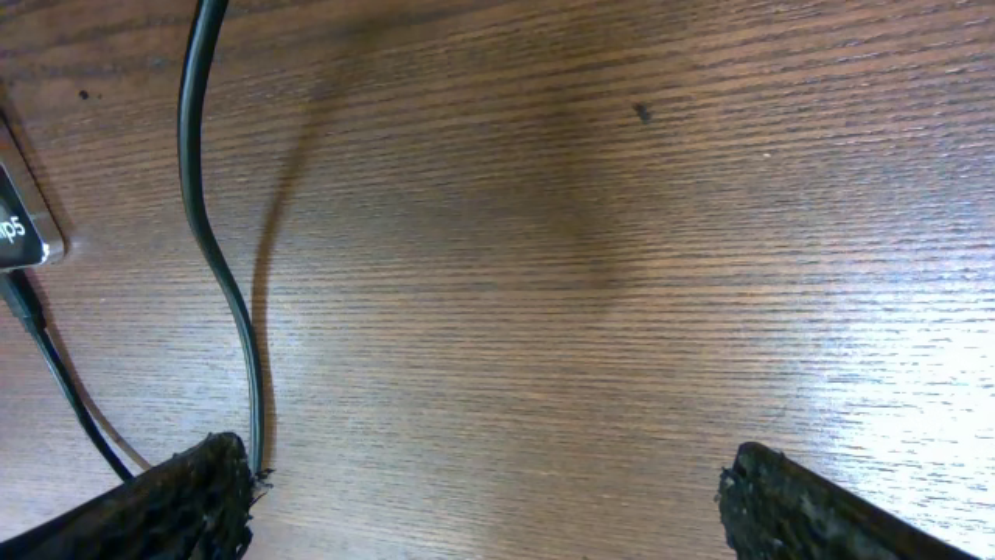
Q1. How much do the fingers need to go left or right to get in line with the phone?
A) left by 6.6 in
B) right by 6.6 in
A1. A

